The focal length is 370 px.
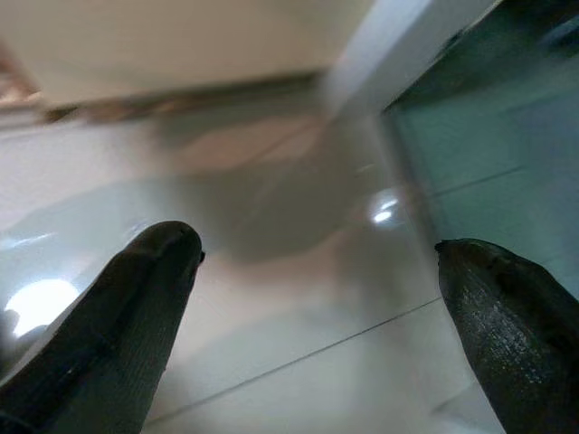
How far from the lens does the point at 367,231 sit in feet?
2.767

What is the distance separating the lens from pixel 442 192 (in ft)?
2.925

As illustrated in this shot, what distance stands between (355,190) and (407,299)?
281mm

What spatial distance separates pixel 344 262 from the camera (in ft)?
2.723

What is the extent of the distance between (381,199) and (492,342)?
2.625ft

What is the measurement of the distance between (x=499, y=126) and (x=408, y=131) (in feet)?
0.981

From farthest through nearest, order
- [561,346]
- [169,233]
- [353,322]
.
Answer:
[353,322] → [169,233] → [561,346]

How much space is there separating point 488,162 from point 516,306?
1018 millimetres

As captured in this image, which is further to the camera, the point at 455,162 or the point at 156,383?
the point at 455,162

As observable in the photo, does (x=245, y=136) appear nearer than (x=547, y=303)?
No

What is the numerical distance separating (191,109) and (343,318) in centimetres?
58.2

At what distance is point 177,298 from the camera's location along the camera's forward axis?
0.085 meters

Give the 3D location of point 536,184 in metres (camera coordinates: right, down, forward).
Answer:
(0.674, -0.080, 0.990)

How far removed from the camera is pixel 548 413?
6.4 centimetres

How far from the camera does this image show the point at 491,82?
1.030 metres

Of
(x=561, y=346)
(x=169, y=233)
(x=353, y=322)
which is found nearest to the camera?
(x=561, y=346)

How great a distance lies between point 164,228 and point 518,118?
1193mm

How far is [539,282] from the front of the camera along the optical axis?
0.071 metres

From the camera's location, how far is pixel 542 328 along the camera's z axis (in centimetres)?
6.4

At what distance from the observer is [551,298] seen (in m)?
0.067

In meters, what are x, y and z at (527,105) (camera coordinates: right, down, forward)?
(0.694, -0.317, 1.057)

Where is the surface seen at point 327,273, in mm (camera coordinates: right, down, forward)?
(84, 133, 821)

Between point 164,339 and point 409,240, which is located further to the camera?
point 409,240
